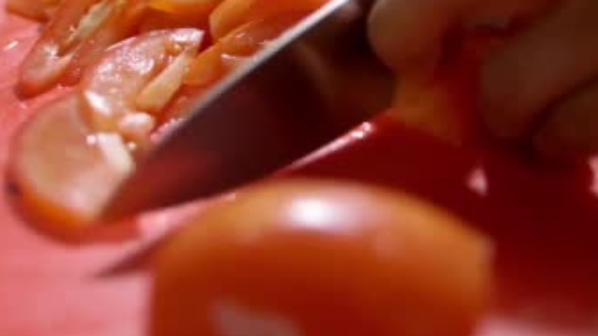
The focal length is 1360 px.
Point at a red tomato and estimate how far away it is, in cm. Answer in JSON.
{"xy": [322, 305], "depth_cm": 30.7}
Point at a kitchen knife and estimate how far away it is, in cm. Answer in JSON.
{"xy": [269, 108], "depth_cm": 38.0}
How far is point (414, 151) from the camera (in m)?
0.406
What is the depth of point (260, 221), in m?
0.315
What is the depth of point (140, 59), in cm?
44.7
